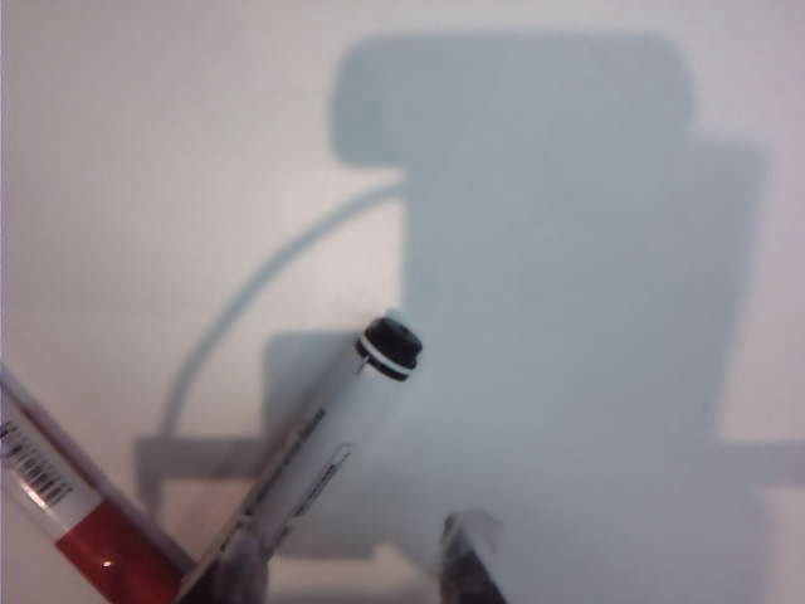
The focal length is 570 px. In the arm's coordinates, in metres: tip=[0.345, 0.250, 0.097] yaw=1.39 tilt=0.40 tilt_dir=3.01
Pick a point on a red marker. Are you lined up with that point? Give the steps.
Red marker: at (63, 503)
Going straight down, the gripper lands at: (382, 413)
Error right in the picture ≈ -0.082 m
Error up in the picture ≈ -0.024 m
Picture right, in the arm's axes = (cos(yaw), sin(yaw)) = (cos(1.39), sin(1.39)) = (0.180, 0.984)
Picture up, in the arm's axes = (-sin(yaw), cos(yaw)) = (-0.984, 0.180)
Move = error right × picture right + error up × picture up = -0.082 × (0.180, 0.984) + (-0.024) × (-0.984, 0.180) = (0.009, -0.085) m
Goal = tip + move = (0.345, 0.250) + (0.009, -0.085) = (0.354, 0.165) m
Length of the move = √(0.009² + (-0.085)²) = 0.085 m
Lined up (within 0.02 m)? 0.085 ≥ 0.02, so no
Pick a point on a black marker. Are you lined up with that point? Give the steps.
Black marker: at (327, 459)
Going straight down, the gripper lands at: (382, 413)
Error right in the picture ≈ -0.013 m
Error up in the picture ≈ -0.010 m
Picture right, in the arm's axes = (cos(yaw), sin(yaw)) = (cos(1.39), sin(1.39)) = (0.180, 0.984)
Picture up, in the arm's axes = (-sin(yaw), cos(yaw)) = (-0.984, 0.180)
Move = error right × picture right + error up × picture up = -0.013 × (0.180, 0.984) + (-0.010) × (-0.984, 0.180) = (0.007, -0.015) m
Goal = tip + move = (0.345, 0.250) + (0.007, -0.015) = (0.352, 0.235) m
Length of the move = √(0.007² + (-0.015)²) = 0.017 m
Lined up (within 0.02 m)? 0.017 < 0.02, so yes
